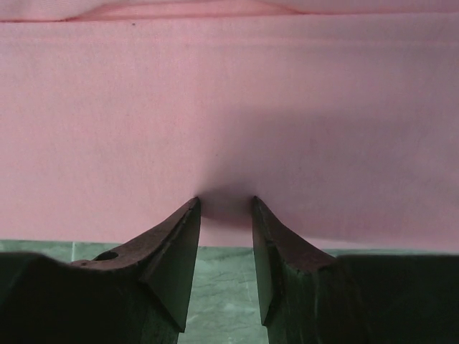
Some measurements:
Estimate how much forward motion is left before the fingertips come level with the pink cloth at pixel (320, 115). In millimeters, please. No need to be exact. In the gripper's forward direction, the gap from the tips to the pink cloth at pixel (320, 115) measures 16 mm.
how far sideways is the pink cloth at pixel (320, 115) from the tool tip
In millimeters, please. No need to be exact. The TCP must translate sideways to align with the pink cloth at pixel (320, 115), by 43 mm to the right.
